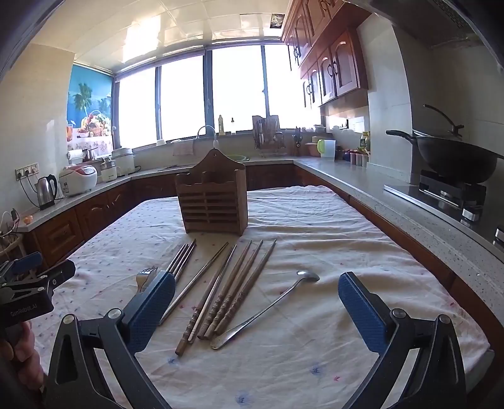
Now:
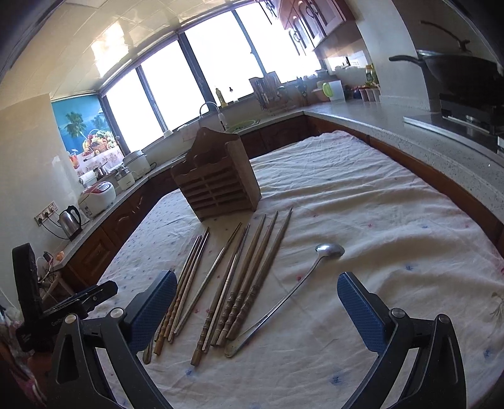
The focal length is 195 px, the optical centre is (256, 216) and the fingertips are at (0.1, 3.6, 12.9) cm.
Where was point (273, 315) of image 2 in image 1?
[259, 318]
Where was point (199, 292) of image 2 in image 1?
[184, 292]
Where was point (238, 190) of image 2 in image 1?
[232, 213]
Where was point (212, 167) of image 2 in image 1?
[216, 187]
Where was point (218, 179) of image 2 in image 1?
[217, 198]
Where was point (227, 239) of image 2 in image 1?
[214, 253]
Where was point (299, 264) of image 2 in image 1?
[281, 282]
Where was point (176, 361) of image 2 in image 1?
[156, 349]
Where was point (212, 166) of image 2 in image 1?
[217, 185]
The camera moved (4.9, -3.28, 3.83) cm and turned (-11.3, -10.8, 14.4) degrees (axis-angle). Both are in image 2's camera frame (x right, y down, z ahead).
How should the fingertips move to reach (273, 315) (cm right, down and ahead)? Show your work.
Match in image 1: (259, 318)
Lens distortion: noticeable, but triangulation still works here
With the camera's turn undone = (259, 318) rotated by (11.3, 10.8, -14.4) degrees = (314, 268)
Disparity in y = 268 - 315 = -47 px
Pixels from centre = 268 - 216 = 52 px
Depth = (focal length * move down - pixels from centre * move ahead) / disparity = (195 * (-3.28) - 52 * 3.83) / (-47) = (-639.6 - 199.16) / (-47) = -838.76 / (-47) = 17.8 cm
Right of the camera: about 1.8 cm
Down from the camera: about 10.0 cm
Offset = (right, down, depth) - fingertips = (1.8, 10.0, 17.8) - (0.1, 3.6, 12.9) = (1.7, 6.4, 4.9) cm
If I closed now, would that point be between the fingertips? no
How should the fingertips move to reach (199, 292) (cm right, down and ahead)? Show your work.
Match in image 1: (184, 292)
Lens distortion: noticeable, but triangulation still works here
With the camera's turn undone = (184, 292) rotated by (11.3, 10.8, -14.4) degrees = (240, 258)
Disparity in x = 240 - 199 = 41 px
Pixels from centre = 240 - 256 = -16 px
Depth = (focal length * move right - pixels from centre * move ahead) / disparity = (195 * 4.9 - (-16) * 3.83) / 41 = (955.5 - (-61.28)) / 41 = 1016.78 / 41 = 24.8 cm
Right of the camera: about -8.0 cm
Down from the camera: about 10.7 cm
Offset = (right, down, depth) - fingertips = (-8.0, 10.7, 24.8) - (0.1, 3.6, 12.9) = (-8.1, 7.1, 11.9) cm
If I closed now, would that point be between the fingertips? no
